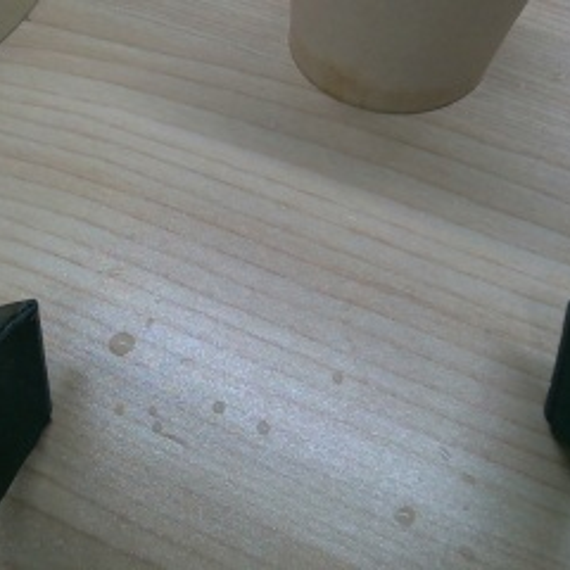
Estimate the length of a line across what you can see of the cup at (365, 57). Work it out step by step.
Physical size ≈ 4.7 cm
Opposite edges: (295, 57), (490, 57)
Apparent size = 490 - 295 = 195 px
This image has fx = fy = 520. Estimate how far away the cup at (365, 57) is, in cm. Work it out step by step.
Depth = focal length × physical size / apparent size = 520 × 4.7 / 195 = 12.5 cm
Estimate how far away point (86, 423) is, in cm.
9.8
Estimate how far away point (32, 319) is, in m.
0.079
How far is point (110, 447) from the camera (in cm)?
9.6
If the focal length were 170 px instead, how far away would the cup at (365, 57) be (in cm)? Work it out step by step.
Depth = focal length × physical size / apparent size = 170 × 4.7 / 195 = 4.1 cm
